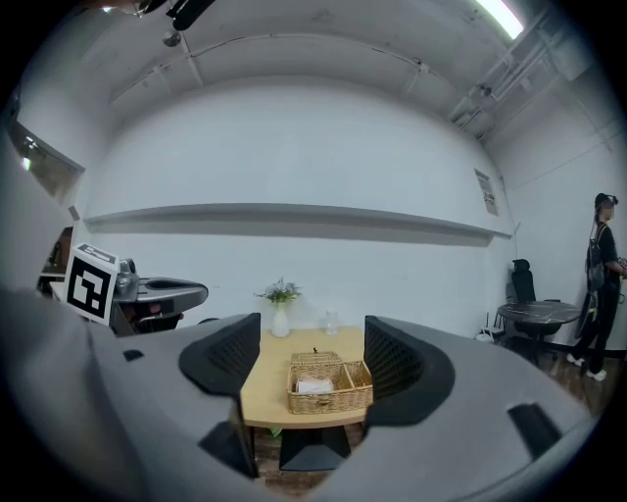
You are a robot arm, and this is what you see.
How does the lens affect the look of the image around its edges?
Fisheye distortion with dark corners
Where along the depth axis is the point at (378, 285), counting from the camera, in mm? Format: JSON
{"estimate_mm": 933}
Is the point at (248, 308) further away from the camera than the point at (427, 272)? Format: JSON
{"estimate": false}
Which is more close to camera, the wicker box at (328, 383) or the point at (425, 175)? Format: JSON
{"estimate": "wicker box at (328, 383)"}
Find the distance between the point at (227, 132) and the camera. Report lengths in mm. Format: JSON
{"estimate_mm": 837}
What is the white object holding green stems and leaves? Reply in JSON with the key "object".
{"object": "vase"}
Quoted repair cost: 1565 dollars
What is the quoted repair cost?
The quoted repair cost is 1565 dollars.
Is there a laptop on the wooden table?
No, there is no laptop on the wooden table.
